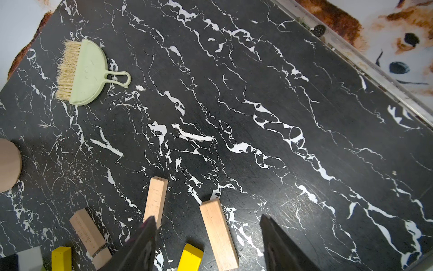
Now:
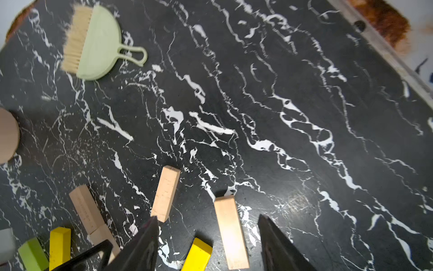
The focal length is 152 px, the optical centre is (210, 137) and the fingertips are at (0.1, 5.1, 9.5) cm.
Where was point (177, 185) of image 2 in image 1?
[165, 194]
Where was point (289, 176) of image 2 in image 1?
[268, 174]
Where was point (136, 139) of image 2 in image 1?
[126, 154]
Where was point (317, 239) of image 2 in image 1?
[301, 233]
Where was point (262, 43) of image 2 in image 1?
[230, 55]
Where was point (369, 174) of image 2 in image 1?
[341, 165]
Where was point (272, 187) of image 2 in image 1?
[253, 186]
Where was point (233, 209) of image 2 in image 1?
[217, 211]
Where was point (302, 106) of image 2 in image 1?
[272, 108]
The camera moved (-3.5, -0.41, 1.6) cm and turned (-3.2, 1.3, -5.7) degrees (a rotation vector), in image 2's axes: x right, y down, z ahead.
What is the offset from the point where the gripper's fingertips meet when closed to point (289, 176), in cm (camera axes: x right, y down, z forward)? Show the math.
Match in image 1: (268, 174)
Lens distortion: small
With the camera's turn undone = (268, 174) rotated by (3.2, -1.3, 5.7) degrees = (260, 170)
Shift in x = 260 - 289 = -29 px
Pixels from centre = 260 - 210 = 50 px
Depth = (focal length * move right - pixels from centre * move ahead) / shift = (152 * (-3.5) - 50 * 1.6) / (-29) = (-532 - 80) / (-29) = -612 / (-29) = 21.1 cm
Right of the camera: about 11.1 cm
Down from the camera: about 5.1 cm
From the fingertips = (right, down, depth) - fingertips = (11.1, 5.1, 21.1) - (0.1, 5.1, 9.5) = (11.0, 0.0, 11.6) cm
Between the fingers? no
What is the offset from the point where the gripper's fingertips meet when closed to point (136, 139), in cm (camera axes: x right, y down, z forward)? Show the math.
Match in image 1: (126, 154)
Lens distortion: small
With the camera's turn undone = (126, 154) rotated by (3.2, -1.3, 5.7) degrees = (121, 137)
Shift in x = 121 - 136 = -15 px
Pixels from centre = 121 - 210 = -89 px
Depth = (focal length * move right - pixels from centre * move ahead) / shift = (152 * (-3.5) - (-89) * 1.6) / (-15) = (-532 - (-142.4)) / (-15) = -389.6 / (-15) = 26.0 cm
Right of the camera = (x - centre x) * depth / focal length = (136 - 210) * 26.0 / 152 = -12.7 cm
Down from the camera = (y - centre y) * depth / focal length = (139 - 137) * 26.0 / 152 = 0.3 cm
From the fingertips = (right, down, depth) - fingertips = (-12.7, 0.3, 26.0) - (0.1, 5.1, 9.5) = (-12.8, -4.8, 16.5) cm
Between the fingers? no
